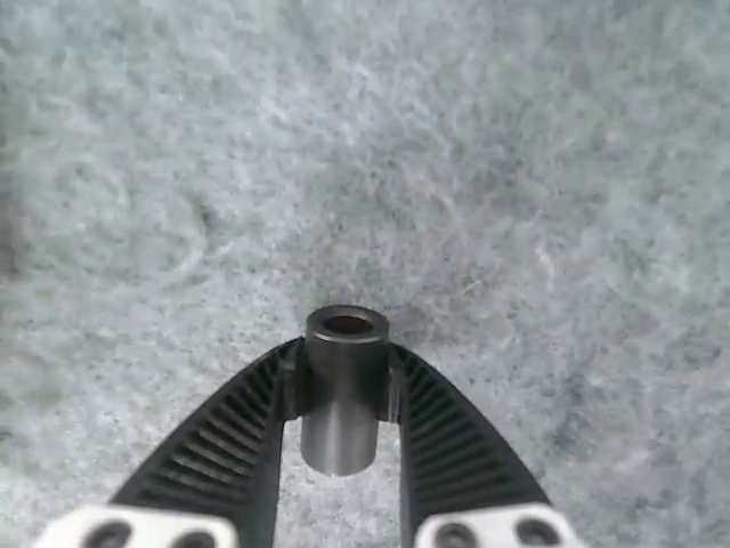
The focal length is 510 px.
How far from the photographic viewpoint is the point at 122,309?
5.17 inches

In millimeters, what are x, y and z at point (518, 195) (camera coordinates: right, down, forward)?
(33, -18, 119)

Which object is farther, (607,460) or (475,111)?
(607,460)

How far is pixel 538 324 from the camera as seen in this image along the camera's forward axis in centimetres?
12.7

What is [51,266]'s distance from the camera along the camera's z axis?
12.8cm

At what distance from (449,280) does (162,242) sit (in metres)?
0.07

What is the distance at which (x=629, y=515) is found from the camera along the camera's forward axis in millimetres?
139

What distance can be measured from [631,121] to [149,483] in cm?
11.7

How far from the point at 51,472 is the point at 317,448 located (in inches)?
3.35

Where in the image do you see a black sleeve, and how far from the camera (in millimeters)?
(343, 399), 112 millimeters

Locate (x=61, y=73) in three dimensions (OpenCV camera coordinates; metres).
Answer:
(-0.071, -0.045, 0.116)

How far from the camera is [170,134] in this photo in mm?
119

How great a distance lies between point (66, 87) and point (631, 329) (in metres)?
0.14

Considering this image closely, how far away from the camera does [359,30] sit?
0.364 ft

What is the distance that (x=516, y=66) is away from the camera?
0.11 meters

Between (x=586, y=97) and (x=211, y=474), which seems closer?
(x=211, y=474)

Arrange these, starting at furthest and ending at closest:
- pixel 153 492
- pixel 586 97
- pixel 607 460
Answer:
pixel 607 460, pixel 586 97, pixel 153 492

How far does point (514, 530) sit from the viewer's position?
0.07 m
